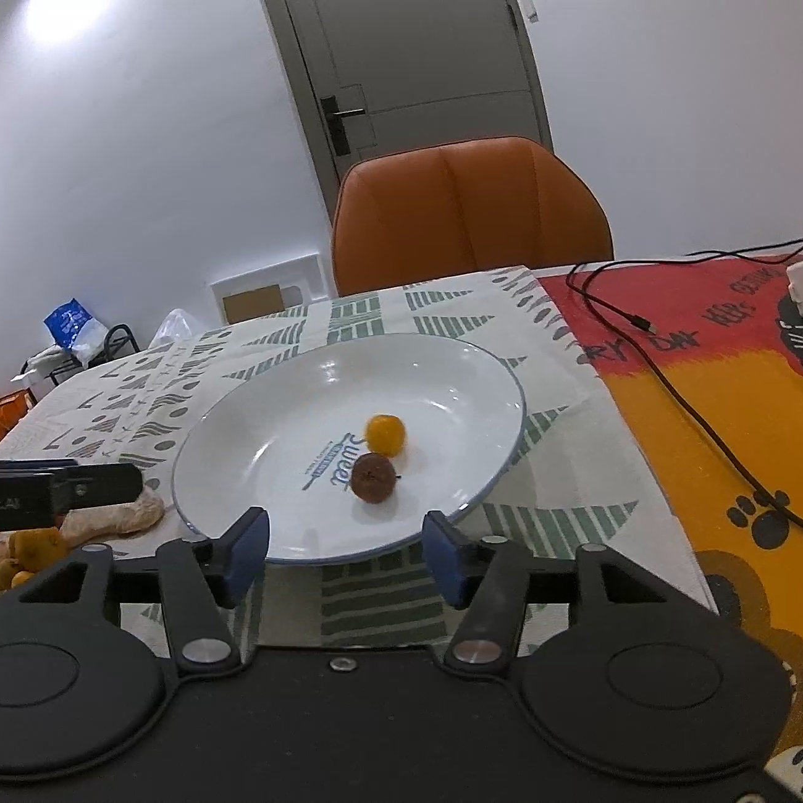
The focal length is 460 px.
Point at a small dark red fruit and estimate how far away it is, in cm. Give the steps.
Pixel: (372, 478)
Edge pixels: (365, 501), (381, 454)
Size in the image = √((381 - 365)² + (501 - 454)²) = 50 px
Physical size ≈ 2.6 cm
Depth = focal length · physical size / size in the image = 460 · 2.6 / 50 = 23.9 cm
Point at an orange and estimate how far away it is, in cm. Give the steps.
Pixel: (386, 430)
Edge pixels: (364, 436), (405, 436)
Size in the image = 405 - 364 = 41 px
Physical size ≈ 2.3 cm
Depth = focal length · physical size / size in the image = 460 · 2.3 / 41 = 25.8 cm
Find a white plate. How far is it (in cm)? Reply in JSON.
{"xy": [280, 444], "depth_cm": 31.2}
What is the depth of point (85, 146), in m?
1.470
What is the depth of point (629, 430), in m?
0.211
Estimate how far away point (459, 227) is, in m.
0.728
